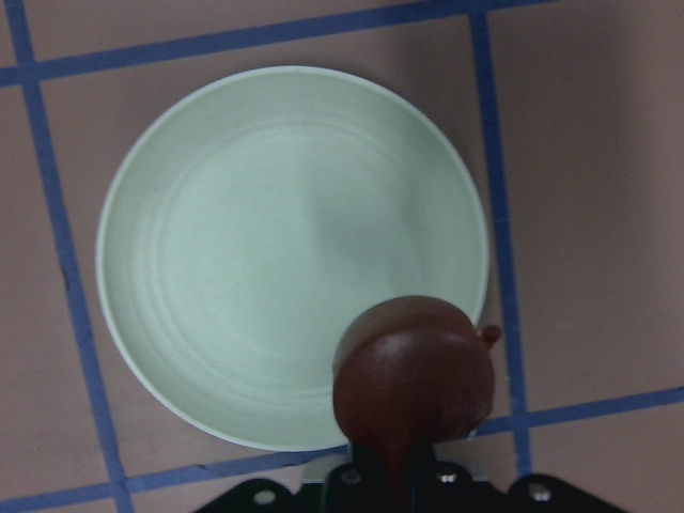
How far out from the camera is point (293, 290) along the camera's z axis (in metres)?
0.277

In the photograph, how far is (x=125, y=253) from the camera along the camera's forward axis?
259mm

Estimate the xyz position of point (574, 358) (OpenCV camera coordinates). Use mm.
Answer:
(135, 61, 292)

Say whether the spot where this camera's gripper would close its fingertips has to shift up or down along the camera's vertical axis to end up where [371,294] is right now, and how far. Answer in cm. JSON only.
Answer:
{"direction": "up", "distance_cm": 3.7}

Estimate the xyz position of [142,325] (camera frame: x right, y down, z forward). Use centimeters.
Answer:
(-10.9, 3.7, 26.5)

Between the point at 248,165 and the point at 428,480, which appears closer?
the point at 428,480

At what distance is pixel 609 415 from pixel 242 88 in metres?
0.282

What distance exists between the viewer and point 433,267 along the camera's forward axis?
275mm

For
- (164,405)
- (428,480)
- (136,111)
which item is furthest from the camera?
(164,405)

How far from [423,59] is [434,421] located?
20.1cm

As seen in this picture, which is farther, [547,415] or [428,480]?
[547,415]

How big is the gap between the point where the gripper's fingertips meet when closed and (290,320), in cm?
12.8

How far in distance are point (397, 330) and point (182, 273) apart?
0.567 ft

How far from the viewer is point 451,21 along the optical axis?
0.870 ft

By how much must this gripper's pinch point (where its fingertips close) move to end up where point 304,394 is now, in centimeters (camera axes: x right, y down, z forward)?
(-3.6, 2.1, 12.2)

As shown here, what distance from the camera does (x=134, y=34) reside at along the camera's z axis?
0.260 m

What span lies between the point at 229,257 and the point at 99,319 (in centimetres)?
8.3

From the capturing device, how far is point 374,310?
0.151 meters

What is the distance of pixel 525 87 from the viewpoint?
27.1cm

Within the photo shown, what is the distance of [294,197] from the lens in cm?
27.1

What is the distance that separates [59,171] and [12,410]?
14.2cm

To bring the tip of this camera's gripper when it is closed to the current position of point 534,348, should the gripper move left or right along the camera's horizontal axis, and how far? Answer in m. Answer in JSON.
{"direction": "right", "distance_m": 0.099}

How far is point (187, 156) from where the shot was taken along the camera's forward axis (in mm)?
260

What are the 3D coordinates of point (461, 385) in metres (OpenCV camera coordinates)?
(0.031, 0.036, 0.136)

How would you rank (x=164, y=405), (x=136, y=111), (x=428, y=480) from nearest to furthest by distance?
(x=428, y=480) → (x=136, y=111) → (x=164, y=405)

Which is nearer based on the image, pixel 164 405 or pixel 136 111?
pixel 136 111

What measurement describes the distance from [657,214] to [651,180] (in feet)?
0.066
